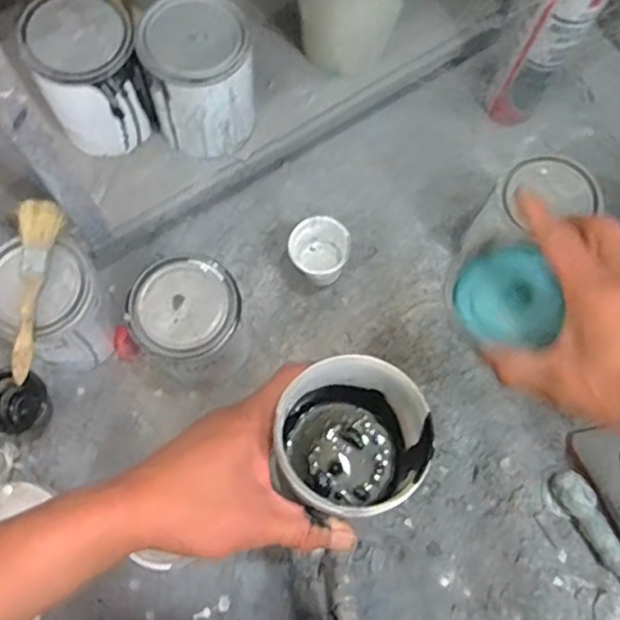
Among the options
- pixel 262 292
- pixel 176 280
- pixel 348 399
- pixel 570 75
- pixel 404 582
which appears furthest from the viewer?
pixel 570 75

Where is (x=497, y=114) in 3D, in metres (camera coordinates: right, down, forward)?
(0.240, -0.251, 0.802)

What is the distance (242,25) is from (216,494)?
0.442 meters

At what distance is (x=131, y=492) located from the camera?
0.334m

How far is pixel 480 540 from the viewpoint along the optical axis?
0.657m

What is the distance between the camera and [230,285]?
0.585 m

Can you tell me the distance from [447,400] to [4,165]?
2.040 ft

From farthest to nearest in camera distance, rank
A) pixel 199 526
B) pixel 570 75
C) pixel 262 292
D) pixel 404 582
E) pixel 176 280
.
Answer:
pixel 570 75 > pixel 262 292 > pixel 404 582 > pixel 176 280 > pixel 199 526

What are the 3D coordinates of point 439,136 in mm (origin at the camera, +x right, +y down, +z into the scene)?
(167, -224, 806)

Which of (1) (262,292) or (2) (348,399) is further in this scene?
(1) (262,292)

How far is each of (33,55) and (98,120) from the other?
0.080m

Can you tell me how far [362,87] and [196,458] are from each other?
0.550m

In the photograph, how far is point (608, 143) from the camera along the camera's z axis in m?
0.804

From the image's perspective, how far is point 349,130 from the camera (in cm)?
79.0

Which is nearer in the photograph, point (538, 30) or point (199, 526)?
point (199, 526)

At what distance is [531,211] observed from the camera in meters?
0.406

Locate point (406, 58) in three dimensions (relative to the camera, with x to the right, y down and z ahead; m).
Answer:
(0.117, -0.306, 0.761)

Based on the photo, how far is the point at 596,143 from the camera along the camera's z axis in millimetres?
803

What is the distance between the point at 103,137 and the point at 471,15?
18.56 inches

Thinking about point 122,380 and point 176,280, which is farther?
point 122,380

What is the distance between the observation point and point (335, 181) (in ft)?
2.546

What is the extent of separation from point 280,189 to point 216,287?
230mm

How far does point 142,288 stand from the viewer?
582 mm
